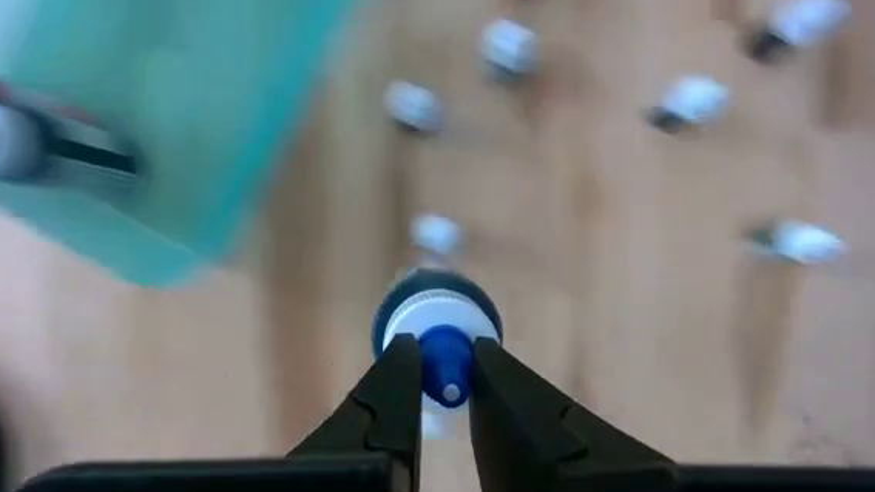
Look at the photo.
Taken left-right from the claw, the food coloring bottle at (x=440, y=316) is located 0.3 cm left.
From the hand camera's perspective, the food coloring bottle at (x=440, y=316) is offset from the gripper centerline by 0.8 cm up.
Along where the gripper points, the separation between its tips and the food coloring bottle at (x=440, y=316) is 0.7 cm.
